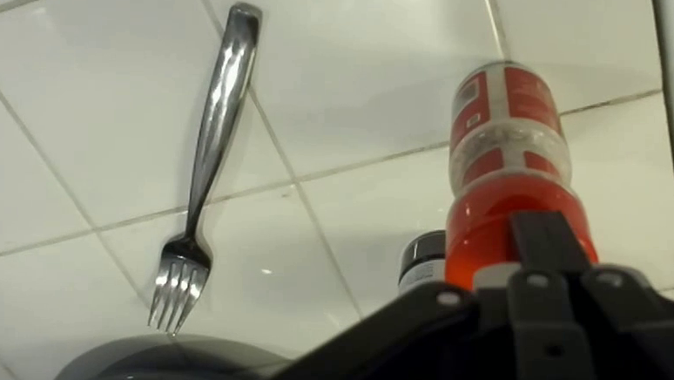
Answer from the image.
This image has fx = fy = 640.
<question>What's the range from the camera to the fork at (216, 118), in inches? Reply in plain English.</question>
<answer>I'd estimate 11.5 inches.</answer>
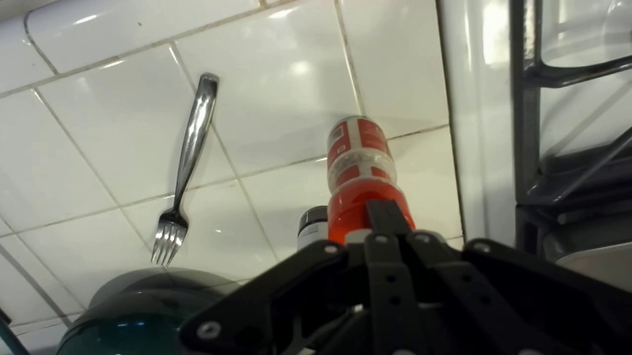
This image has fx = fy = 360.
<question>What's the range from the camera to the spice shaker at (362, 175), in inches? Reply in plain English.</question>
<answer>I'd estimate 7.6 inches.</answer>
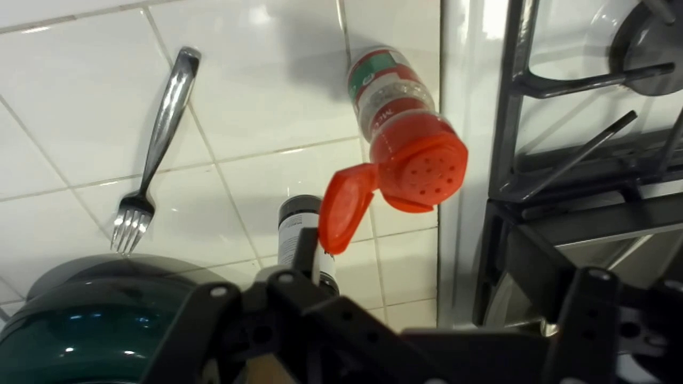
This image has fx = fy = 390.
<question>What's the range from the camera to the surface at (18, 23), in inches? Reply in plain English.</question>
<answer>I'd estimate 8.8 inches.</answer>
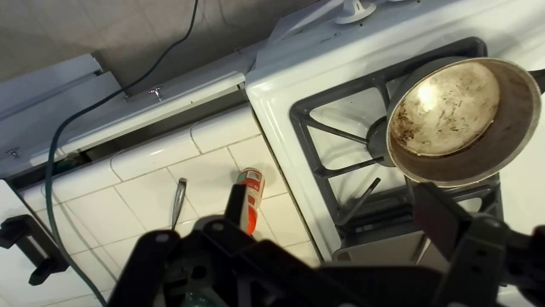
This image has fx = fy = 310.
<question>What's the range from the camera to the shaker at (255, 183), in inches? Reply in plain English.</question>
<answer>I'd estimate 18.2 inches.</answer>
